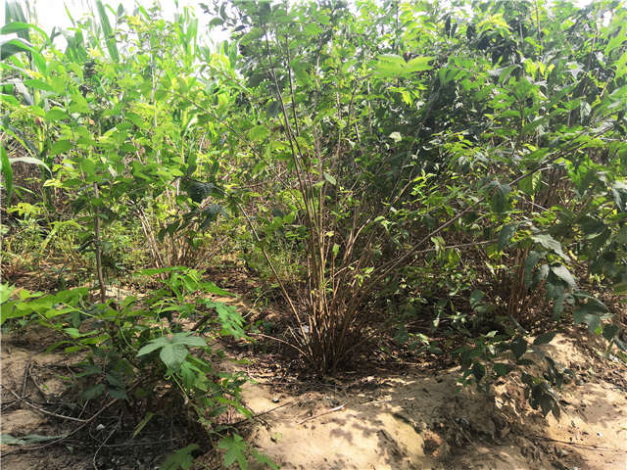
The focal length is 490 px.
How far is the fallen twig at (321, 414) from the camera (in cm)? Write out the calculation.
Opposite edges: (297, 423), (345, 406)
True span: about 17.7 cm
Span in the image = sqrt((345 - 297)^2 + (423 - 406)^2) = 51 px
Distance = focal length * true span / span in the image = 490 * 17.7 / 51 = 170.1 cm
